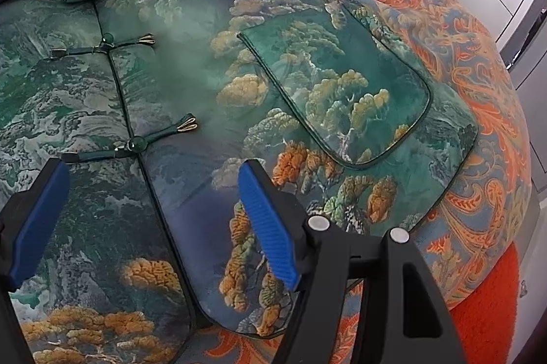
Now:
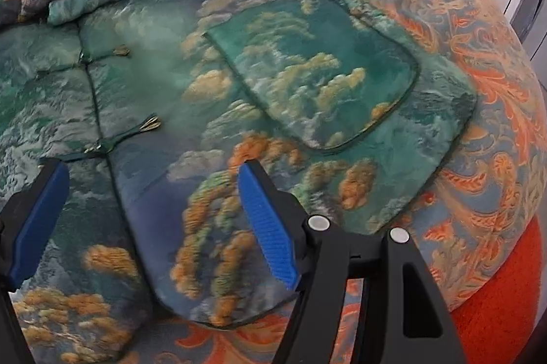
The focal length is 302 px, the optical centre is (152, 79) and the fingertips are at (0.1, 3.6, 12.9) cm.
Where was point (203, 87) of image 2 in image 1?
[239, 90]
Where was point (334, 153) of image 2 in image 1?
[363, 168]
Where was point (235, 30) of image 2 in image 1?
[270, 35]
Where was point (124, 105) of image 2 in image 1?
[156, 101]
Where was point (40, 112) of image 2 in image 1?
[58, 99]
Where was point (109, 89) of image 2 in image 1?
[137, 81]
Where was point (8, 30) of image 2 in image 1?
[14, 1]
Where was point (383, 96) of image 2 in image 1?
[403, 119]
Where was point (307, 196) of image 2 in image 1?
[342, 209]
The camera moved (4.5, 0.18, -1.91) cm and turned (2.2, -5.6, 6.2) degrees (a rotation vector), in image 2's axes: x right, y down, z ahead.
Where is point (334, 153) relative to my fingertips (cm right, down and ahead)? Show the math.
Match in image 1: (363, 168)
Lens distortion: too large to triangulate
Depth ≈ 15.6 cm
Right of the camera ≈ 11.1 cm
Down from the camera ≈ 4.5 cm
Offset = (right, down, depth) - fingertips = (11.1, 4.5, 15.6) - (0.1, 3.6, 12.9) = (11.0, 0.9, 2.7) cm
Is that point where the fingertips would close? no
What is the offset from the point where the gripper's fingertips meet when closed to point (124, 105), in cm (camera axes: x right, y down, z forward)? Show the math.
Match in image 1: (156, 101)
Lens distortion: small
With the camera's turn undone = (156, 101) rotated by (-2.2, 5.6, -6.2) degrees = (189, 111)
Disparity in x = 189 - 124 = 65 px
Pixels from centre = 189 - 152 = 37 px
Depth = (focal length · move right - pixels from centre · move ahead) / disparity = (302 · 4.5 - 37 · (-1.91)) / 65 = (1359 - (-70.67)) / 65 = 1429.67 / 65 = 22.0 cm
Right of the camera = (x - centre x) · depth / focal length = (124 - 152) · 22.0 / 302 = -2.0 cm
Down from the camera = (y - centre y) · depth / focal length = (105 - 79) · 22.0 / 302 = 1.9 cm
Offset = (right, down, depth) - fingertips = (-2.0, 1.9, 22.0) - (0.1, 3.6, 12.9) = (-2.1, -1.7, 9.1) cm
Is that point where the fingertips would close? no
